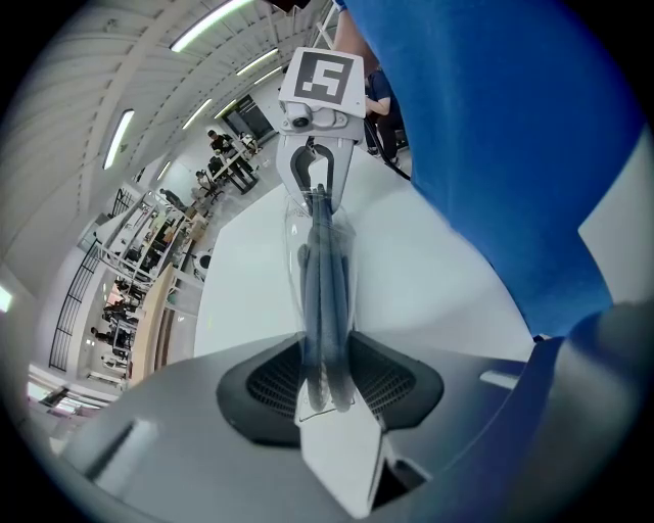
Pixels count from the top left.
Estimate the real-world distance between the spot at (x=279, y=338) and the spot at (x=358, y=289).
About 14.3 centimeters apart.

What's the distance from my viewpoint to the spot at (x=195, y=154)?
I'd estimate 359.4 centimeters.

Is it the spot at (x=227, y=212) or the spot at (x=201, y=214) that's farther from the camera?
The spot at (x=201, y=214) lies farther out.

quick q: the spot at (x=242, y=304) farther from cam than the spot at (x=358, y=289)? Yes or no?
Yes.

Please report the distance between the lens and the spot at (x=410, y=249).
Depth: 19.6 centimeters.

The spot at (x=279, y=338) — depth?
The depth is 21.8 centimeters.

